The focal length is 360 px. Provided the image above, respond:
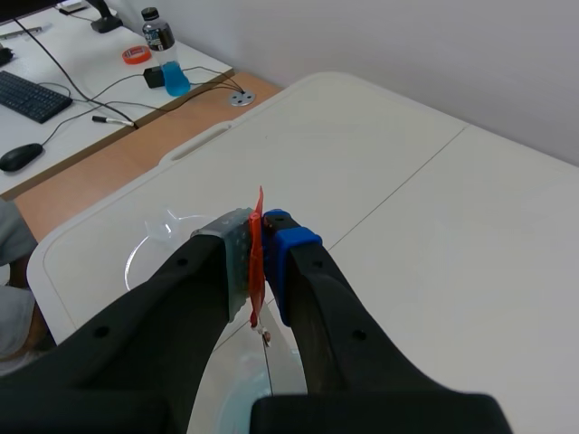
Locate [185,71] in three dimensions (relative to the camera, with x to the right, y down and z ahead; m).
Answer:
(-0.339, -0.443, 1.089)

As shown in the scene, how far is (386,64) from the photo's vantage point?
68.0 cm

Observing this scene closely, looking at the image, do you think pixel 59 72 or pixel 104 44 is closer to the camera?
pixel 59 72

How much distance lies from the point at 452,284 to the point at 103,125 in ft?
3.156

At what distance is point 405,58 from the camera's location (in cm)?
64.1

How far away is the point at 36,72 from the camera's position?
1.204 m

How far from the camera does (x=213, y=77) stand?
105.1 centimetres

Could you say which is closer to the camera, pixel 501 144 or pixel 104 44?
pixel 501 144

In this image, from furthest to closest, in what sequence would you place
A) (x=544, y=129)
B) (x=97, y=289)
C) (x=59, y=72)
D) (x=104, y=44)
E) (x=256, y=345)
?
(x=104, y=44) > (x=59, y=72) > (x=544, y=129) > (x=97, y=289) > (x=256, y=345)

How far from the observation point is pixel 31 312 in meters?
0.908

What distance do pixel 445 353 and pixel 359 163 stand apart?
9.79 inches

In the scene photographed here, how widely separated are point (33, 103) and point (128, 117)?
0.343 m

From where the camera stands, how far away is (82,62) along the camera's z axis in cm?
121.7

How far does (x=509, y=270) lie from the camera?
0.346 metres

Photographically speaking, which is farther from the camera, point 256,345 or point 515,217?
point 515,217

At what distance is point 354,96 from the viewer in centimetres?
55.4

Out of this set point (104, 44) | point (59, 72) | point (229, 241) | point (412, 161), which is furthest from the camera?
point (104, 44)

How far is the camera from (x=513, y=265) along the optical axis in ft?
1.145

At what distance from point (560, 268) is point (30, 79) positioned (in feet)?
4.967

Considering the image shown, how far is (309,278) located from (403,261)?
0.997 ft

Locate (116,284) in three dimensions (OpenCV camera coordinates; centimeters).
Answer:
(-19.4, 7.6, 38.2)

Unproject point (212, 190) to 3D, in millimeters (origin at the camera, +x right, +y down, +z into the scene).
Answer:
(-107, -32, 459)

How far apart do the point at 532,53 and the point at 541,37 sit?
23mm
